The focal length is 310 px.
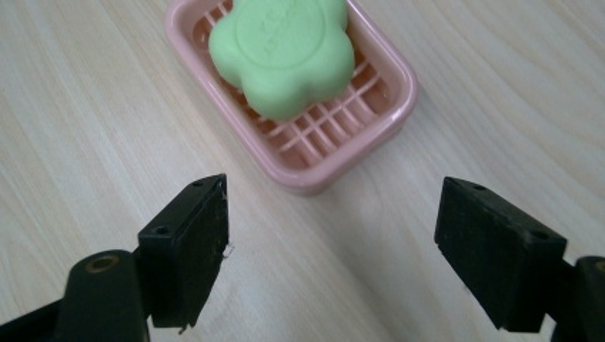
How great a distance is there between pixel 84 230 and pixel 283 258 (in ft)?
0.38

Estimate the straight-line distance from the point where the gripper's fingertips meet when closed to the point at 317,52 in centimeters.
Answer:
5.8

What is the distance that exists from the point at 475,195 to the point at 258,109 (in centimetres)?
9.3

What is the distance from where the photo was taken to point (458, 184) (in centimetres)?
8.7

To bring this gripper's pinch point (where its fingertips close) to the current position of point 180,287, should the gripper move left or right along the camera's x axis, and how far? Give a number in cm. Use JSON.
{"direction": "left", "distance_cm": 3.5}

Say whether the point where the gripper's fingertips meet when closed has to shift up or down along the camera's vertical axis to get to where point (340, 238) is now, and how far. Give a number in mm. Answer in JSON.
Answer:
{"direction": "down", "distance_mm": 30}

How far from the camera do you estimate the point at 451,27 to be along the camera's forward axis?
18.1 centimetres

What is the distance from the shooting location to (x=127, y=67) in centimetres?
19.1

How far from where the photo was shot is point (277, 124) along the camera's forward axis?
0.16m

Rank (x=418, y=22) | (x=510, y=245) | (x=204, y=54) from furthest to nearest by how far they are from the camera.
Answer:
1. (x=418, y=22)
2. (x=204, y=54)
3. (x=510, y=245)

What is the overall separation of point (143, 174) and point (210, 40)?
0.295 feet

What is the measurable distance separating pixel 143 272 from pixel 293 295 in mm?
114

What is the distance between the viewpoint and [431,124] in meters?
0.17

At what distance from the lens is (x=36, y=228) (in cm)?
18.1

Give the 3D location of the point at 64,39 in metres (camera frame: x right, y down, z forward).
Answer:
(-0.152, -0.084, 0.197)

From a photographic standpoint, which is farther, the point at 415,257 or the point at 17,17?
the point at 17,17

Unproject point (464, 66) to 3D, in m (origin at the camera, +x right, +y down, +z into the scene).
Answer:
(0.093, -0.060, 0.177)

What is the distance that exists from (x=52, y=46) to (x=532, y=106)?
0.29m

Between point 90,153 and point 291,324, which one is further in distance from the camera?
point 90,153

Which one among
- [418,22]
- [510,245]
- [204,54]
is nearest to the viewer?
[510,245]

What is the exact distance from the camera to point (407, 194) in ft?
0.56

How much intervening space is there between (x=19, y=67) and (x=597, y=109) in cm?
34.6

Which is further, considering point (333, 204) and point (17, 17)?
point (17, 17)

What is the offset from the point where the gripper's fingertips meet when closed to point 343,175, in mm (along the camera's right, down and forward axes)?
(14, -4, 59)

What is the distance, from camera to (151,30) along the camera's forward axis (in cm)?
19.3

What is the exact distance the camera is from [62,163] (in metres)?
0.18

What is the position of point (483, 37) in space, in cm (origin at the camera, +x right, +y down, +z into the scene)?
(10.5, -7.7, 17.9)
